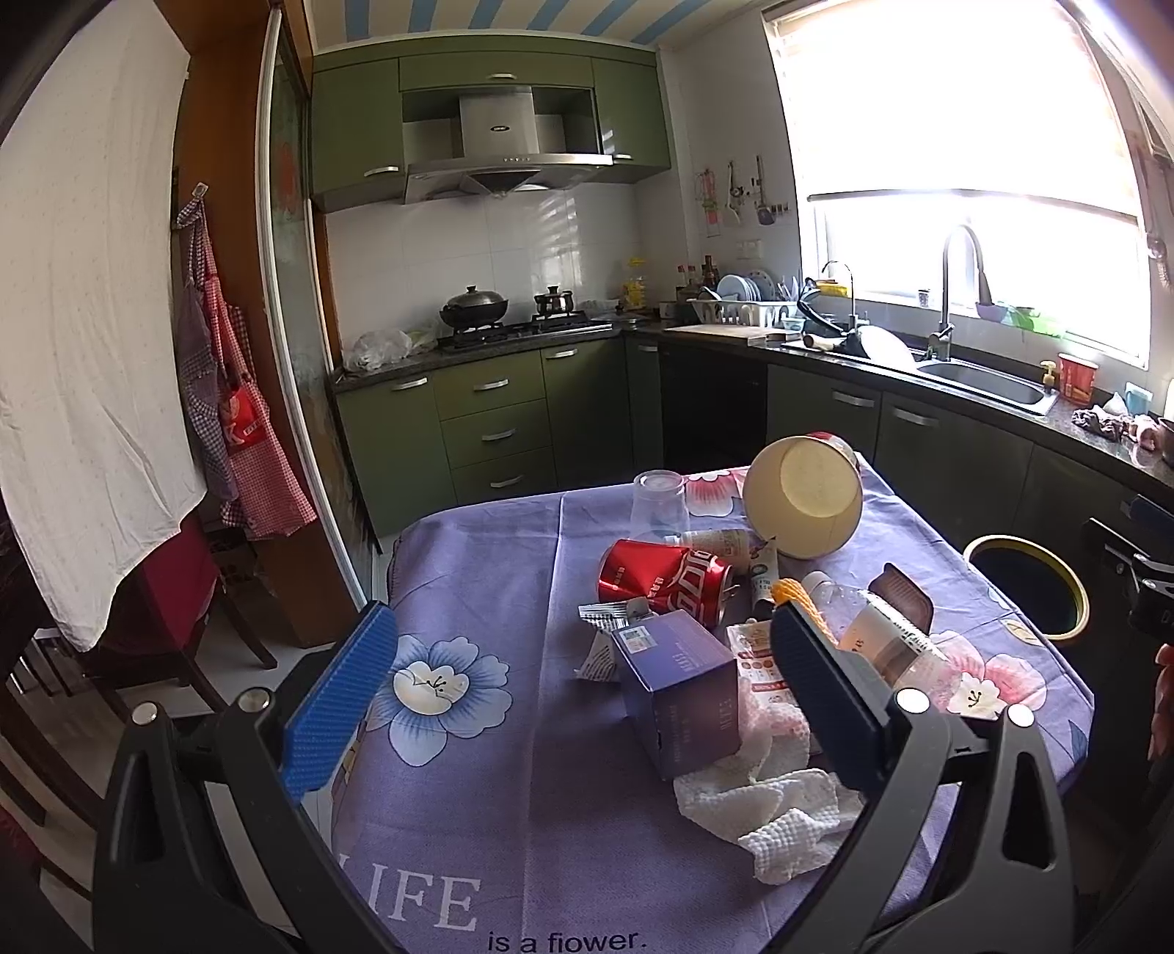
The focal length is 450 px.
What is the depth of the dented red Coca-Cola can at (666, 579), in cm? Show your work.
True span ≈ 10.8 cm
Edge pixels: (601, 563), (725, 594)
Span in the image = sqrt((725 - 601)^2 + (594 - 563)^2) = 128 px
Depth = focal length * true span / span in the image = 450 * 10.8 / 128 = 38.0 cm
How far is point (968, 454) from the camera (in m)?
0.686
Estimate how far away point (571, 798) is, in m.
0.239
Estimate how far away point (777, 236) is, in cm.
158.5
